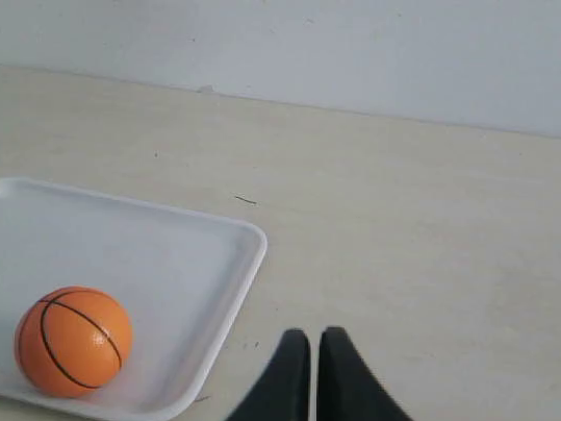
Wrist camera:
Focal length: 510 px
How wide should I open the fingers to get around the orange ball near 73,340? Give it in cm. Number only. 5.8
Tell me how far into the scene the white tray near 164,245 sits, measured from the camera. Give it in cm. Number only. 41.6
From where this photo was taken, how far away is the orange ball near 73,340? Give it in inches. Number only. 10.7
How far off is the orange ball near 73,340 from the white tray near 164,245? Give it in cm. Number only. 15.1
